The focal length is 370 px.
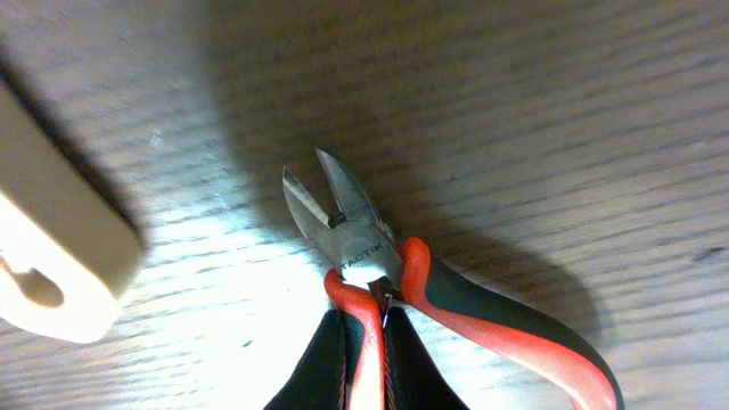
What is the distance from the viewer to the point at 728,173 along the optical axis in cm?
7.8

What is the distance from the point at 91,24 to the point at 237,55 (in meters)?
0.025

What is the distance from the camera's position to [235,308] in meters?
0.099

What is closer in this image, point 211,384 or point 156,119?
point 156,119

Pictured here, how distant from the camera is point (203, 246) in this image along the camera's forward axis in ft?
0.288

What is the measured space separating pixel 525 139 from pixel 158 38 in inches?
2.79

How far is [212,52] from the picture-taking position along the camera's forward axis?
6.5cm

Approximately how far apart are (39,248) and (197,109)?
3.9 cm

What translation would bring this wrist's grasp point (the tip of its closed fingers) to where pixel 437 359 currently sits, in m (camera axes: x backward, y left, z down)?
(-0.016, -0.023, 0.012)

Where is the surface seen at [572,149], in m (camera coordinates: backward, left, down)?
(-0.075, -0.043, -0.011)

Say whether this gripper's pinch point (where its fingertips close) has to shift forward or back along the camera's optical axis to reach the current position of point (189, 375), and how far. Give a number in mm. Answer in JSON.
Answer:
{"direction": "forward", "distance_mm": 20}

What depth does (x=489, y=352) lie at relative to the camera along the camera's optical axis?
0.358 feet

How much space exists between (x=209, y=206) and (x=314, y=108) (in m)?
0.033

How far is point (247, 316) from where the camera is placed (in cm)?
10.0

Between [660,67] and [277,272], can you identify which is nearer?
[660,67]

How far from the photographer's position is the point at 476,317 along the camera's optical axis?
0.285ft

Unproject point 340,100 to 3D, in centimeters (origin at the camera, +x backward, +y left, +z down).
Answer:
(-7.0, 0.4, -1.9)

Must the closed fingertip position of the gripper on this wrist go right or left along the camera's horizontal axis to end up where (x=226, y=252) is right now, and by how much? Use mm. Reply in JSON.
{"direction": "left", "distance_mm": 32}

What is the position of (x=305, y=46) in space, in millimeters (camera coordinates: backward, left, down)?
(-65, 10, -28)

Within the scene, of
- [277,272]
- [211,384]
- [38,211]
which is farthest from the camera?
[211,384]

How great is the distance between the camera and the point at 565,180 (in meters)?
0.079

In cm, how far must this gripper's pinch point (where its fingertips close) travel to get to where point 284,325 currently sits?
2.3

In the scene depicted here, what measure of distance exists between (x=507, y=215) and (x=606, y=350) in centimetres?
6.3

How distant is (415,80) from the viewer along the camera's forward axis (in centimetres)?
6.8

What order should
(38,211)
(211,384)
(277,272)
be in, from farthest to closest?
(211,384) → (277,272) → (38,211)

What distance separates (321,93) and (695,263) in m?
0.100
